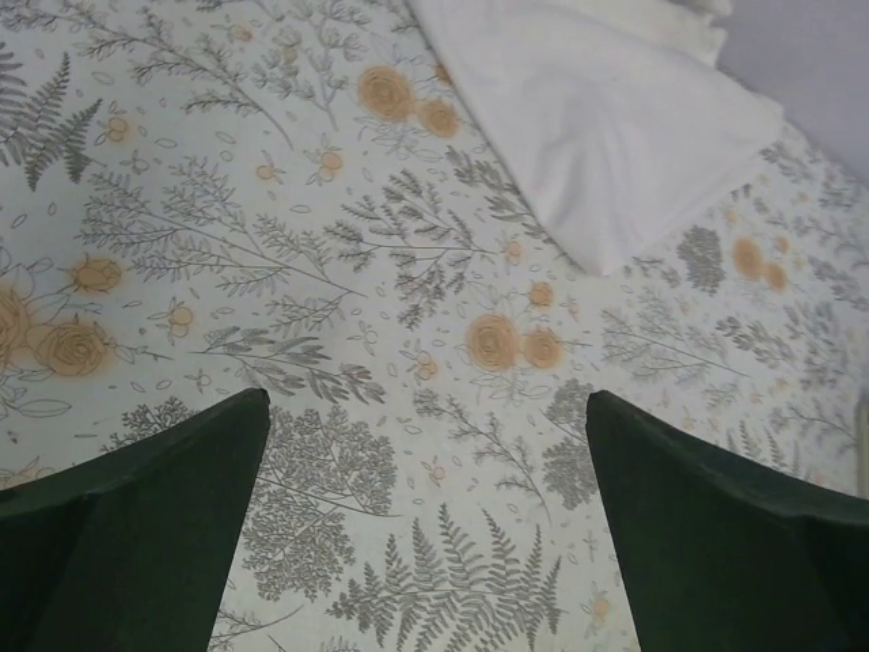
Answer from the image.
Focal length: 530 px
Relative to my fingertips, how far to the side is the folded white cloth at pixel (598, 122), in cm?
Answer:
My estimate is 13.0 centimeters to the right.
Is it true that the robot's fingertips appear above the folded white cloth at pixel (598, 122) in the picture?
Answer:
No.
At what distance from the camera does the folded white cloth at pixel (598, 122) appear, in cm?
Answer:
I'd estimate 41.0 centimeters.
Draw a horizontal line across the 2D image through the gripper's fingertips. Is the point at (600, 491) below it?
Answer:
Yes.
